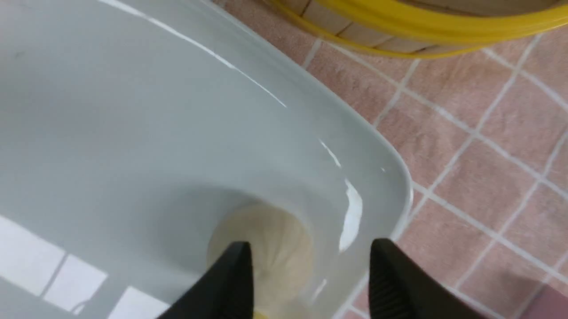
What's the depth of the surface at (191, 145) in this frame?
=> 199mm.
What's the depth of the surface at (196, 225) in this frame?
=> 209mm.
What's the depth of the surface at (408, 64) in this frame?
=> 206mm.
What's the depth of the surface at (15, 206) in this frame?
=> 199mm.
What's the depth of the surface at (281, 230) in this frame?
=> 199mm.
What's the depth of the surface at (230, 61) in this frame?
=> 183mm.
